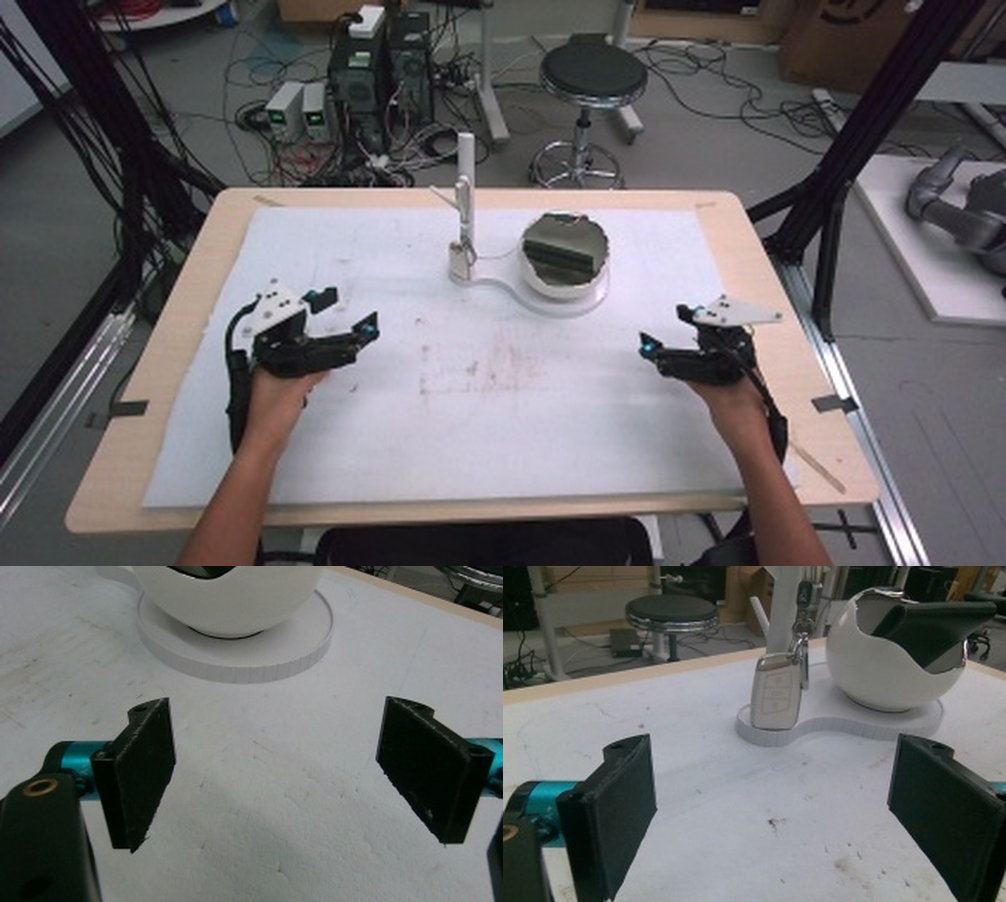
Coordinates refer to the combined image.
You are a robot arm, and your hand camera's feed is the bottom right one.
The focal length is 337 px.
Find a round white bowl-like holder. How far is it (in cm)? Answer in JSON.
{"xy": [879, 667], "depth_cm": 29.9}
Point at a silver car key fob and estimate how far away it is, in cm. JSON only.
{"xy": [774, 698], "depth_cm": 28.0}
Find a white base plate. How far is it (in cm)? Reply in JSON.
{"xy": [848, 724], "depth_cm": 32.6}
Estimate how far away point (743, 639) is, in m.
2.499
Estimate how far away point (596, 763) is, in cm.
26.0
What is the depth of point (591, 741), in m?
0.281
